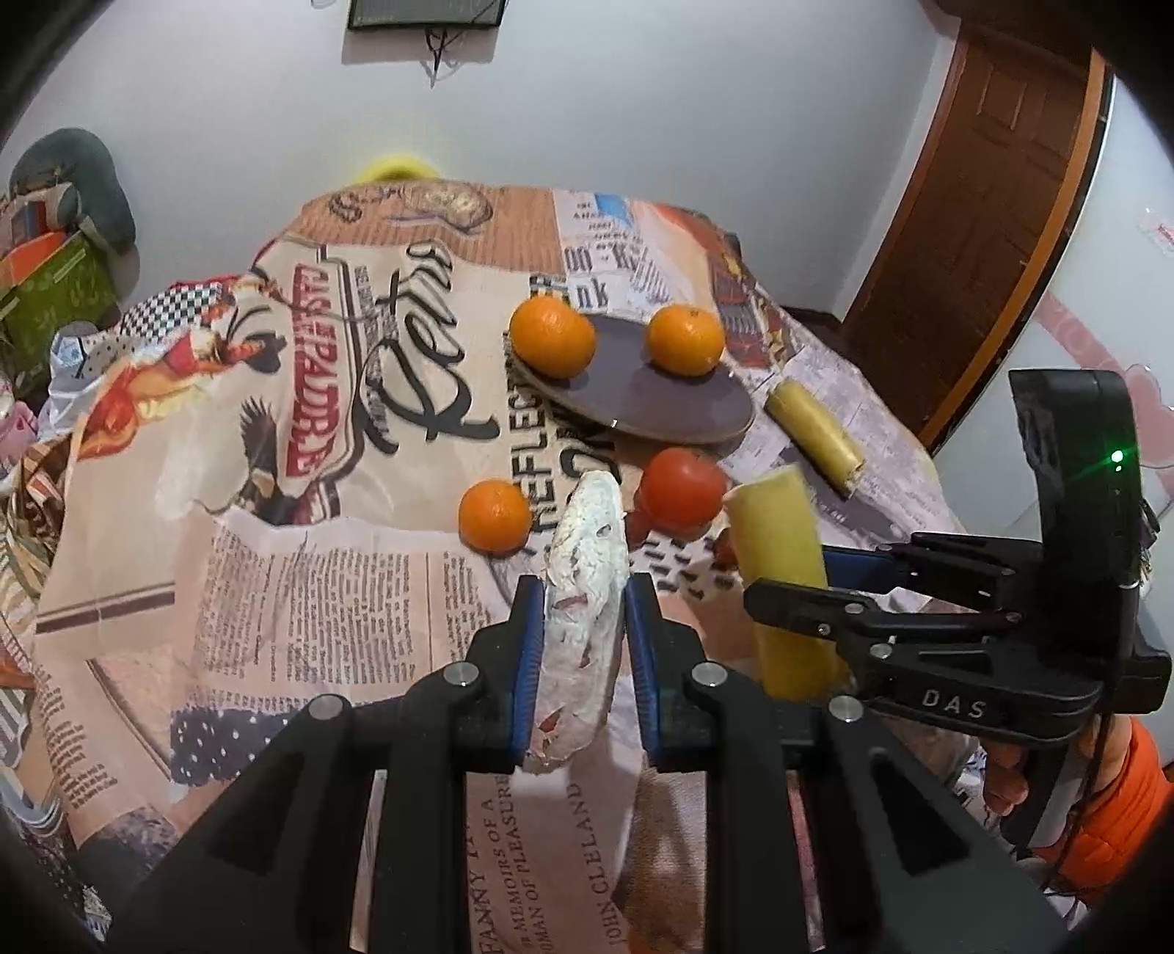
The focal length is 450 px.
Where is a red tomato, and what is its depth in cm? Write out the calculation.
Pixel: (682, 485)
Edges: (662, 531), (700, 454)
Size in pixels = sqrt((700 - 662)^2 + (531 - 454)^2) = 86 px
True size ≈ 4.8 cm
Depth = focal length * true size / size in pixels = 450 * 4.8 / 86 = 25.1 cm
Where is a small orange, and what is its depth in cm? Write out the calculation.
Pixel: (682, 339)
Edges: (646, 330), (723, 350)
Size in pixels = sqrt((723 - 646)^2 + (350 - 330)^2) = 80 px
True size ≈ 6.6 cm
Depth = focal length * true size / size in pixels = 450 * 6.6 / 80 = 37.1 cm
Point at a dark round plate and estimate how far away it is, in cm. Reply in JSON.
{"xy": [621, 392], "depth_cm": 33.5}
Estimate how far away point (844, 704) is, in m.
0.06
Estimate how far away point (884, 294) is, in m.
1.72
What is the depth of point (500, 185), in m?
1.13
